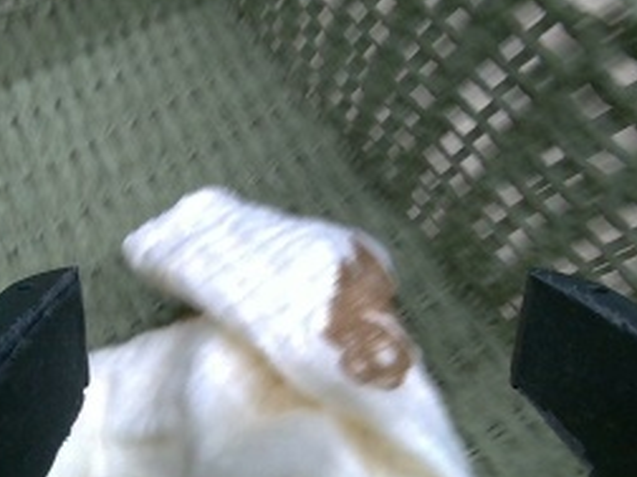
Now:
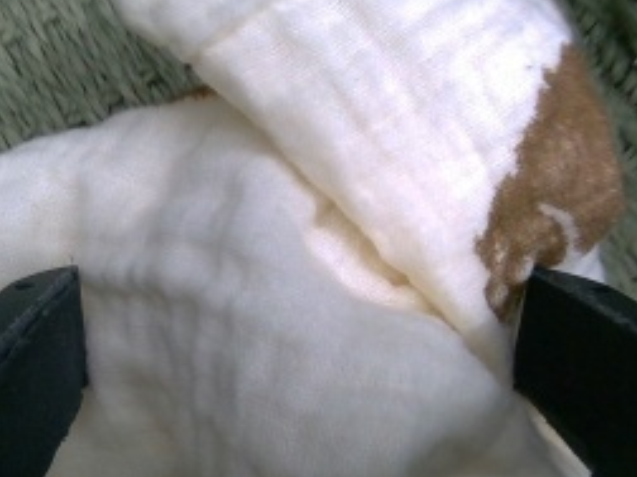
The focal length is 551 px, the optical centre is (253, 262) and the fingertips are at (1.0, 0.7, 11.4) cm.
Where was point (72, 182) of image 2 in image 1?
[109, 377]
